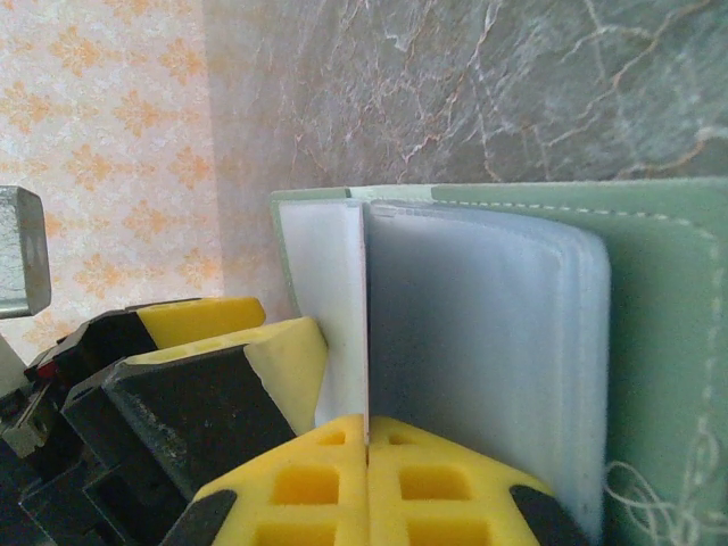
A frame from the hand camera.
Q: Of the two, the point at [207, 265] and the point at [456, 187], which is closest to the camera? Tell me briefly.
A: The point at [456, 187].
Q: Does the camera see the point at [40, 132] at a greater distance than the point at [339, 441]? Return a boolean.
A: True
Q: How far into the scene is the point at [317, 279], counting from the camera in mm? No need to be exact. Tell me briefly.
A: About 157 millimetres from the camera.
Q: Which has the lower depth value, the point at [425, 170] or the point at [695, 366]? Tell me briefly.
A: Closer: the point at [695, 366]
Q: In three-dimensional space, how far apart are the point at [425, 170] and the point at [456, 187] in mm? No need to be exact. Answer in a sentence.
A: They're about 14 millimetres apart.
